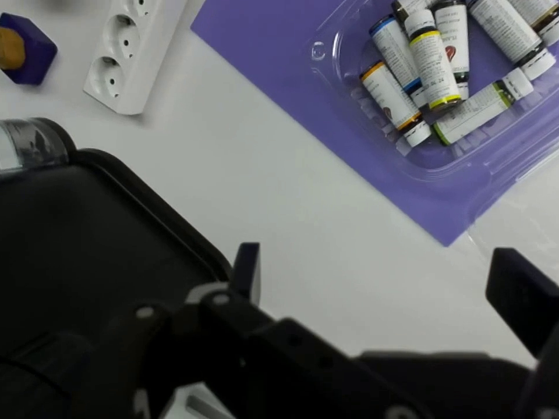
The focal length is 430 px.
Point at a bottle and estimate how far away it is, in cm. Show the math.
Position in the image: (495, 98)
Opposite edges: (474, 94), (490, 119)
Apparent span = √((490 - 474)² + (119 - 94)²) = 30 px
Real span ≈ 2.4 cm
Distance from the camera = focal length · real span / apparent span = 430 · 2.4 / 30 = 34.4 cm
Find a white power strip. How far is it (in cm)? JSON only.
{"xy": [141, 24], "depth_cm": 40.1}
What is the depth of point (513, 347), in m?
0.405
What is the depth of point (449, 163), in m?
0.382
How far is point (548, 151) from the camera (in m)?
0.359
